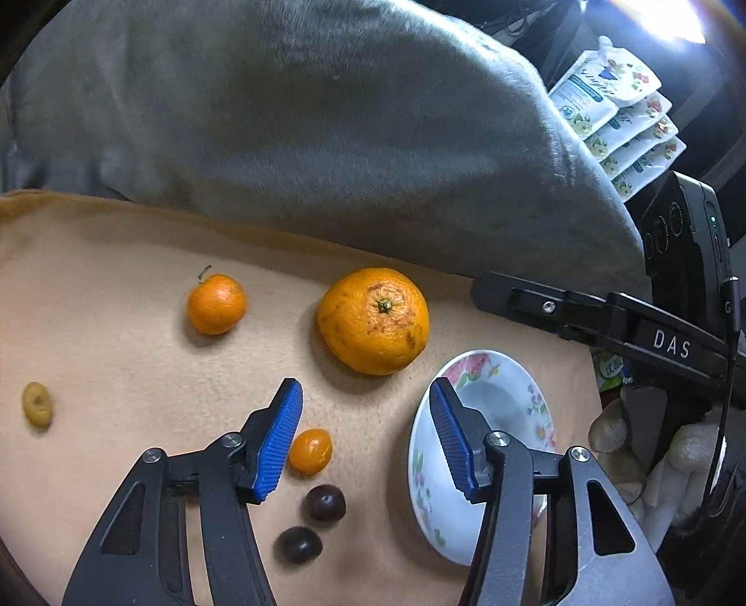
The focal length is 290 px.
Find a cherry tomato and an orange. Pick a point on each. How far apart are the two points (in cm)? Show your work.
Cherry tomato: at (309, 455), depth ≈ 14.1 cm
Orange: at (374, 320), depth ≈ 17.2 cm
Gap across the image ≈ 8.1 cm
Depth gap = 17.2 − 14.1 = 3.1 cm
Total distance = √(gap across the image² + depth gap²) = √(8.1² + 3.1²) = 8.7 cm
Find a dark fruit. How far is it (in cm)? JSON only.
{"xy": [325, 504], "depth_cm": 13.2}
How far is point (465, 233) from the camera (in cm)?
22.6
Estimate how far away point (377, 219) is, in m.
0.206
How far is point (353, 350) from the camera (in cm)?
17.2
